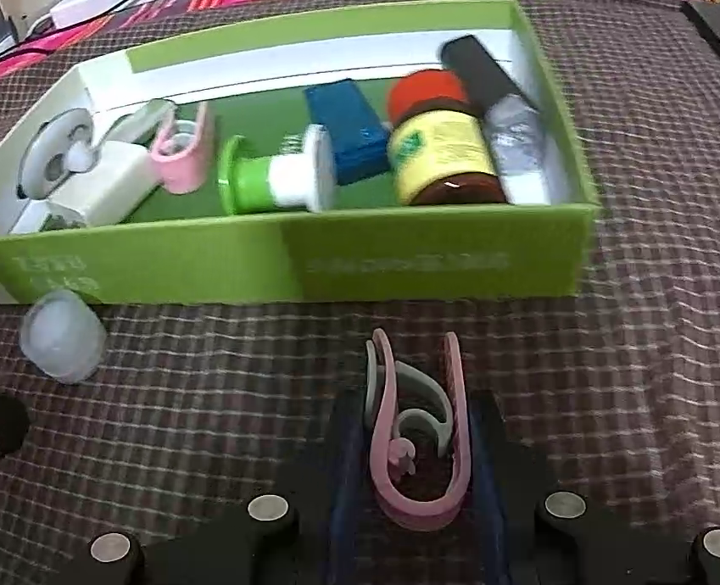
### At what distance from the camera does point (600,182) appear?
17.3 centimetres

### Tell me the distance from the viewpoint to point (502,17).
20.9 centimetres

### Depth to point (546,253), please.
13.0 centimetres

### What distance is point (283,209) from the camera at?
16.3 centimetres

